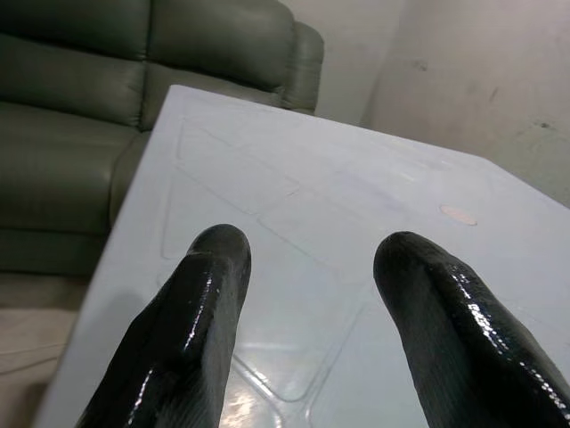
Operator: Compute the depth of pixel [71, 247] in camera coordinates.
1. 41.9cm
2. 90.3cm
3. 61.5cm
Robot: 2.
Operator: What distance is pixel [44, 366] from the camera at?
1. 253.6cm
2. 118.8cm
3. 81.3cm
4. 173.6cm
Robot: 3.
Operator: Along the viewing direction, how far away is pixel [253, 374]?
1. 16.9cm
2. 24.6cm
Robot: 1.
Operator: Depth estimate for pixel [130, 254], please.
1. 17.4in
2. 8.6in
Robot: 2.
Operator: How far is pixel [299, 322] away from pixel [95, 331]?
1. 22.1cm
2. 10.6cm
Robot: 2.
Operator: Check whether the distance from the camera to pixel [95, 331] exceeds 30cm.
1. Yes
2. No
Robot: 2.
